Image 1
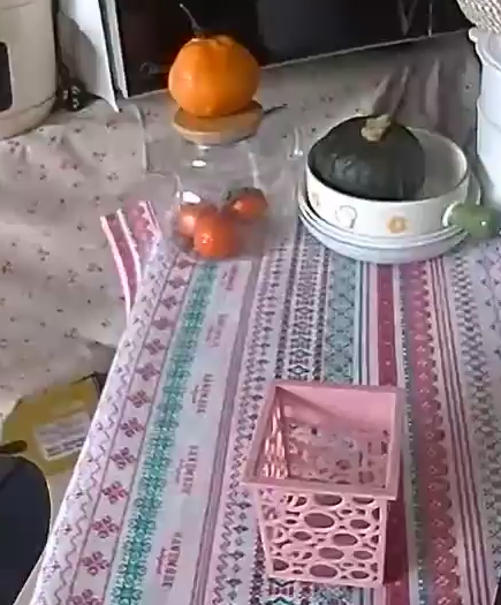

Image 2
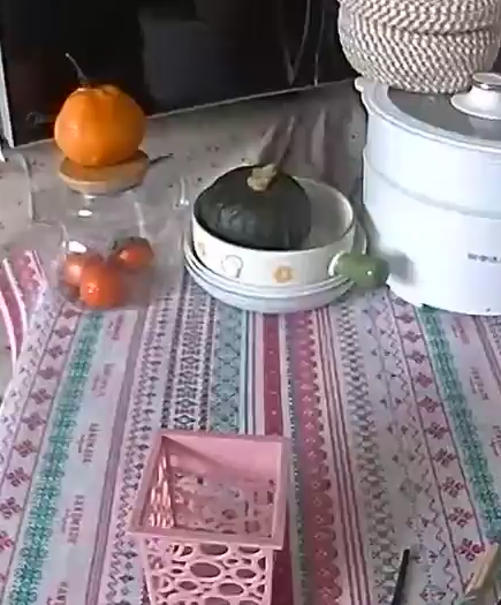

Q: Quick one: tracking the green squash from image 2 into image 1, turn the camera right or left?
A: right
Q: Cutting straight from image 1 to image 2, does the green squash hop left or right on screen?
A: left
